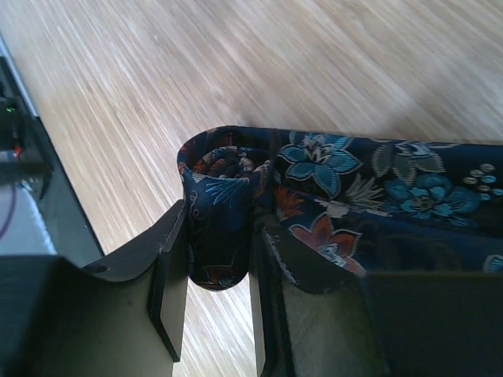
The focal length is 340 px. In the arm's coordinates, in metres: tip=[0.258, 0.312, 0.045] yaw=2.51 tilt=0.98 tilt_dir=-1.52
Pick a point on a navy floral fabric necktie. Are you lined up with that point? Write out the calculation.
Navy floral fabric necktie: at (372, 205)
Going straight down, the gripper lands at: (265, 195)
Error right in the image ≈ 0.057 m
Error up in the image ≈ 0.008 m, after correcting for the viewing angle (in raw pixels, the point is below the landing spot)
Image right, in the arm's axes = (cos(yaw), sin(yaw)) = (cos(2.51), sin(2.51)) = (-0.807, 0.590)
Image up, in the arm's axes = (-sin(yaw), cos(yaw)) = (-0.590, -0.807)
Move = error right × image right + error up × image up = 0.057 × (-0.807, 0.590) + 0.008 × (-0.590, -0.807) = (-0.051, 0.027) m
Goal = tip + move = (0.258, 0.312) + (-0.051, 0.027) = (0.207, 0.339) m
Length of the move = √((-0.051)² + 0.027²) = 0.058 m
Lined up (within 0.02 m)? 0.058 ≥ 0.02, so no
